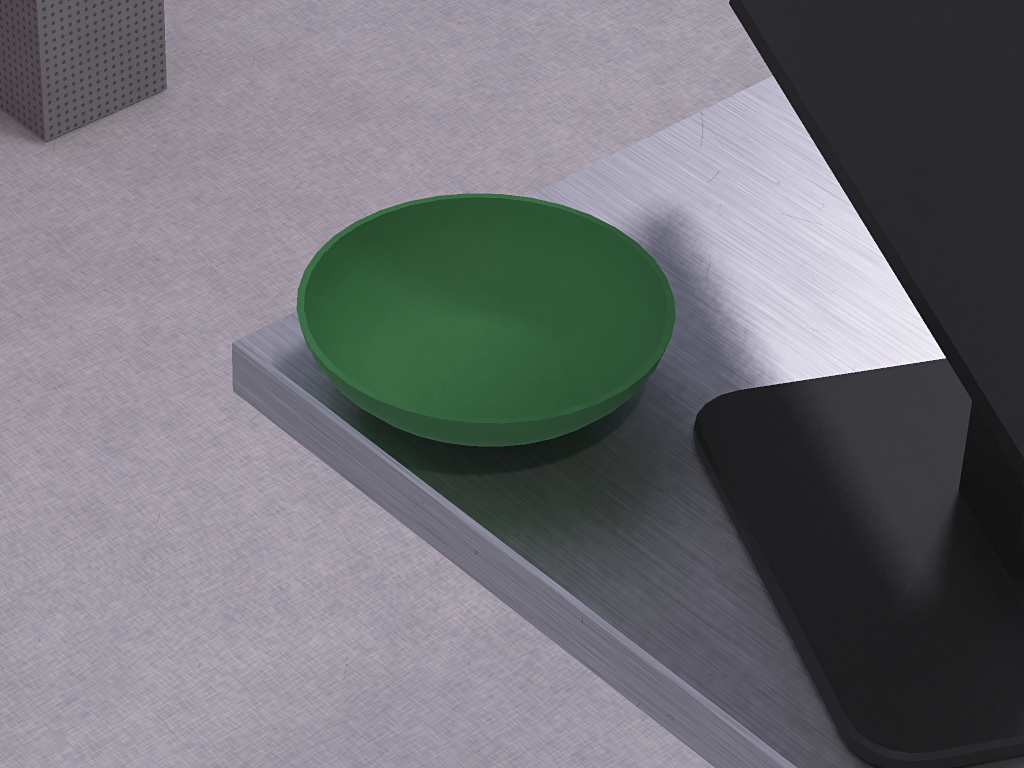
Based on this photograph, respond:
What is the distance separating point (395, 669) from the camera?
237.8 centimetres

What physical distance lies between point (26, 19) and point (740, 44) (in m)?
0.64

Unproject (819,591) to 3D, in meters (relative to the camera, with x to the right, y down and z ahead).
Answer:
(0.118, 0.079, 1.305)

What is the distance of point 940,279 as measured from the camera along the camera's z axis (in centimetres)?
131.3

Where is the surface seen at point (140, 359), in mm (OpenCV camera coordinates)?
(-288, -19, 2639)

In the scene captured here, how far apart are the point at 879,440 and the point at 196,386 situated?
129.8 centimetres

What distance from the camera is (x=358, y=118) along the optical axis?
2.91m

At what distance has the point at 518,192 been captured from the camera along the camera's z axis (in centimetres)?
283.1

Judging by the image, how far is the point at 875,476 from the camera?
4.461 feet

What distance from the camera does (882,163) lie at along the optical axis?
4.449 ft

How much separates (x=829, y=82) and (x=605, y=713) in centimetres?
101.4

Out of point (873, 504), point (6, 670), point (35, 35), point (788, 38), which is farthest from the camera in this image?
point (35, 35)

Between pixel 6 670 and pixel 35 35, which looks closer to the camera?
pixel 6 670

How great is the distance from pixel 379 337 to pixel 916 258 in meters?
0.23

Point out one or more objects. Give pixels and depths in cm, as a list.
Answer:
- bowl [485, 317]: 144.2 cm

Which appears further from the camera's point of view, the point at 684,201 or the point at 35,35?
the point at 35,35

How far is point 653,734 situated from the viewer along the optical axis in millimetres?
2336

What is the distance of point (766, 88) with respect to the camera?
1.59m
